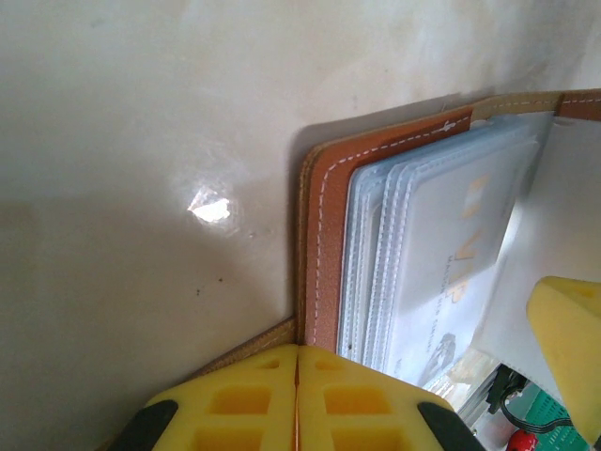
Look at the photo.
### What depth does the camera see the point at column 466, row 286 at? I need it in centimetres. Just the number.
12.6

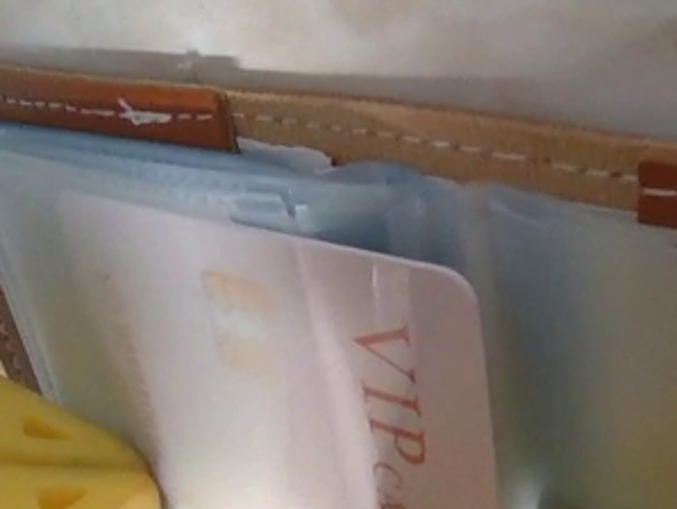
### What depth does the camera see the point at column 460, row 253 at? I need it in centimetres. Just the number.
7.9

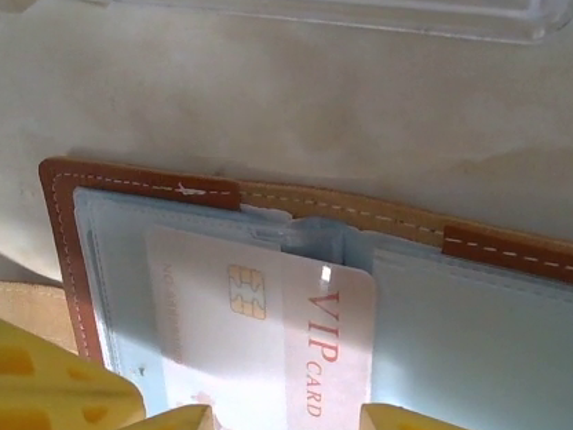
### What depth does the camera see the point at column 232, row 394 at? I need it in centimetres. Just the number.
12.4

